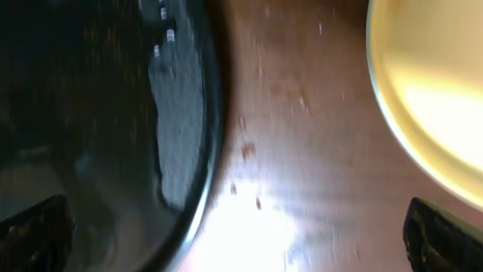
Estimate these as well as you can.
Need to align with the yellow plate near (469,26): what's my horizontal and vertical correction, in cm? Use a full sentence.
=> Along its own axes, the gripper should go toward the yellow plate near (469,26) by 12.1 cm right and 3.6 cm up.
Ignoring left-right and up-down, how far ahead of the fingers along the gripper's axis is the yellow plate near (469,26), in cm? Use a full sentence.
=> Measured along the approach axis, the fingertips are short of the yellow plate near (469,26) by 10.3 cm.
